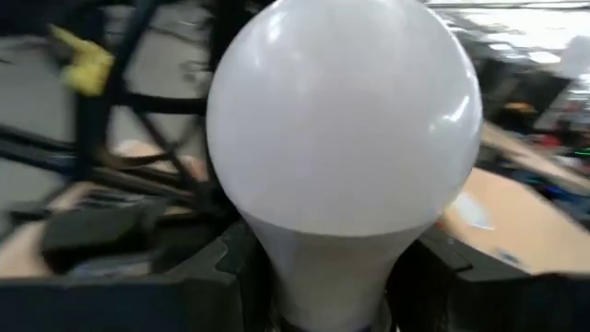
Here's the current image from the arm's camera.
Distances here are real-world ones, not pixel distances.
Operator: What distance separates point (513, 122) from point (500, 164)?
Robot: Approximately 1.416 m.
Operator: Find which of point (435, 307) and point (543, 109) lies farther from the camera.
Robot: Point (543, 109) is further.
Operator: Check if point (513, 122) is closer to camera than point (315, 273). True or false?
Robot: false
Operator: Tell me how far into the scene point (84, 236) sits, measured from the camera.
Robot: About 0.113 m.
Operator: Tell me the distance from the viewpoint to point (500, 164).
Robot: Maybe 1.952 m.
